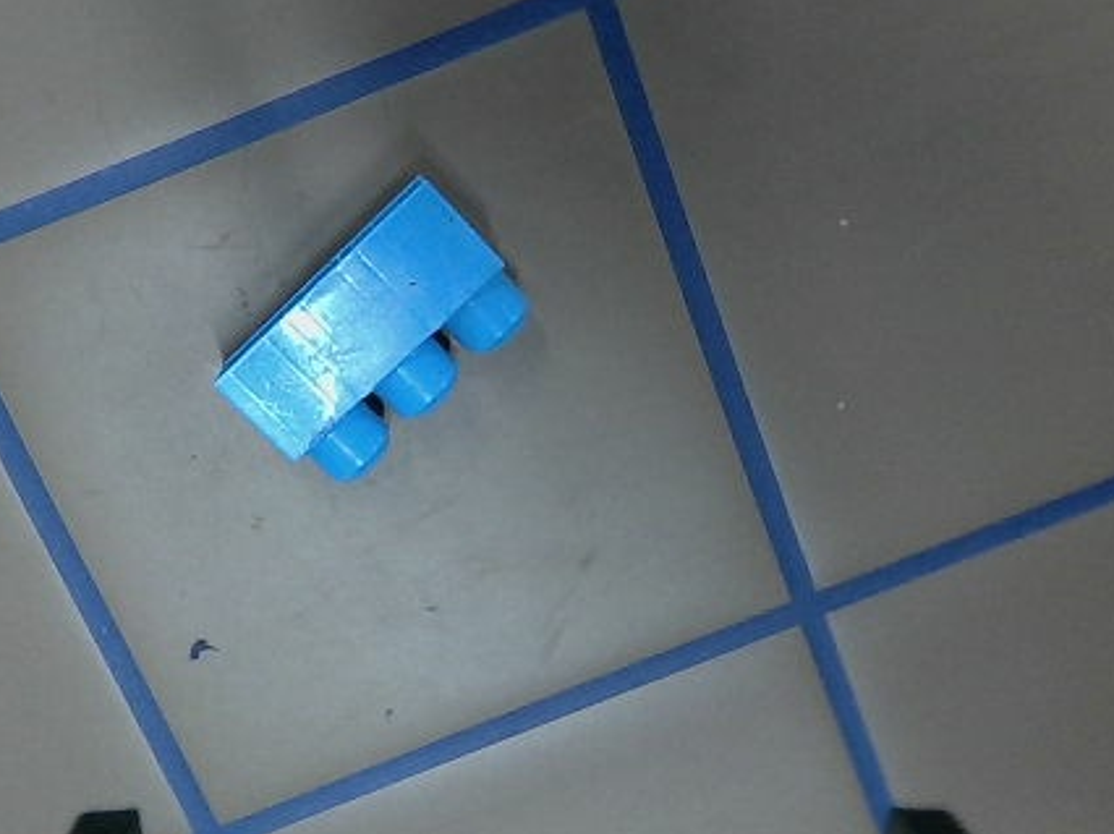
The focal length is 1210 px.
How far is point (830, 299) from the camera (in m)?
0.424
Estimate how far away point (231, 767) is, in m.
0.452
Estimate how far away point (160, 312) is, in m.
0.413
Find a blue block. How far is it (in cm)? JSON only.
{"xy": [414, 275], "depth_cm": 38.4}
